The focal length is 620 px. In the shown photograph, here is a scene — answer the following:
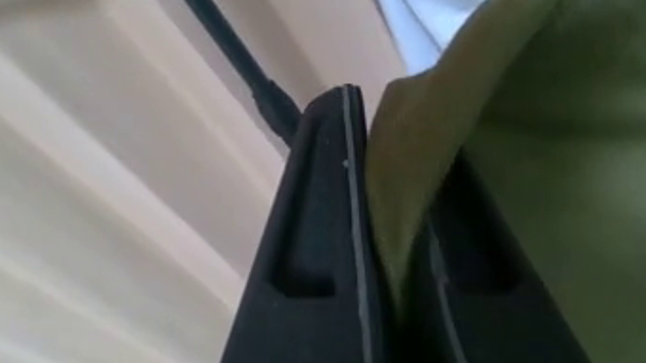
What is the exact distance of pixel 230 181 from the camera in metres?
0.852

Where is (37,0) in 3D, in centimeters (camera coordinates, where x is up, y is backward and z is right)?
(18.4, -61.7, -29.0)

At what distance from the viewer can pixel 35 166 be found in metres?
0.746

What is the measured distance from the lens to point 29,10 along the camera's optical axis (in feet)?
2.040

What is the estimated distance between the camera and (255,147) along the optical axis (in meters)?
0.812

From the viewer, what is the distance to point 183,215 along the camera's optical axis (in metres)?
0.876

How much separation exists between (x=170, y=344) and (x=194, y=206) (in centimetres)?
36.0

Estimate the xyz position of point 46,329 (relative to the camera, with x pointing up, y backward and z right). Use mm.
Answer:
(-231, -992, -434)

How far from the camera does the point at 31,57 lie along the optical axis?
657 millimetres

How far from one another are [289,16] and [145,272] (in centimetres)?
47.3

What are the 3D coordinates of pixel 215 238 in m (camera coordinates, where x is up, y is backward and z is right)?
(-0.082, -0.926, -0.158)

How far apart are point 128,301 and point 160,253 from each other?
0.129 m

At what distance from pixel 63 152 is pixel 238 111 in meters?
0.215

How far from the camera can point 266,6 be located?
0.679 m

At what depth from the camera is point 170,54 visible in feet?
2.224

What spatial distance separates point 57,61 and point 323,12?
0.975 feet

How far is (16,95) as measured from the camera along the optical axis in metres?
0.674
